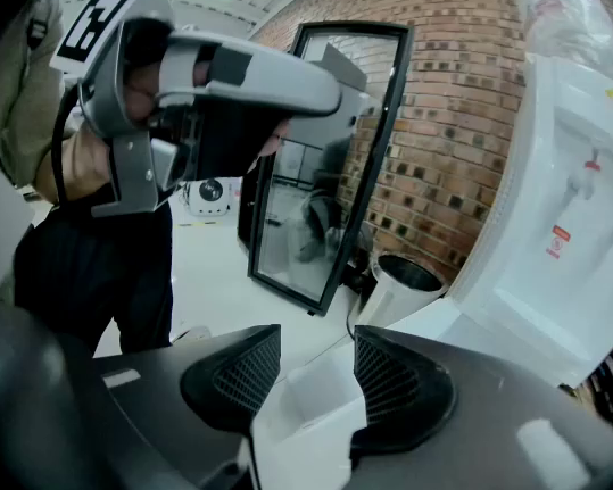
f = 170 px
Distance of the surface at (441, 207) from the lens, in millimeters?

approximately 509 mm

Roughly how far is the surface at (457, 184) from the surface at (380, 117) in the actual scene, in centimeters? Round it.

approximately 36 cm

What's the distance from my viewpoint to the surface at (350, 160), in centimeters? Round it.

approximately 46 cm

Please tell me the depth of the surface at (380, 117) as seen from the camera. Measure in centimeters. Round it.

approximately 37 cm

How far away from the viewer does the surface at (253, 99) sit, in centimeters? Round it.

approximately 7 cm

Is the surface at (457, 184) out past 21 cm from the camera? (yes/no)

yes

